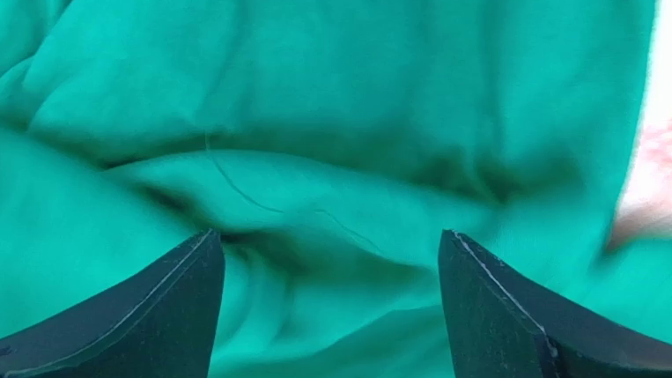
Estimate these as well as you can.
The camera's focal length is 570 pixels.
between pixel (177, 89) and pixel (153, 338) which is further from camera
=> Farther: pixel (177, 89)
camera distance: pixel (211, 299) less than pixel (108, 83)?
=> Yes
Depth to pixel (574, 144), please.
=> Approximately 21.1 cm.
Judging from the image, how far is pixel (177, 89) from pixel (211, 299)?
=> They're about 12.3 cm apart.
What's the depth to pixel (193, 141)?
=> I'd say 23.9 cm.
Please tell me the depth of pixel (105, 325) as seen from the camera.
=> Roughly 8.5 cm from the viewpoint.
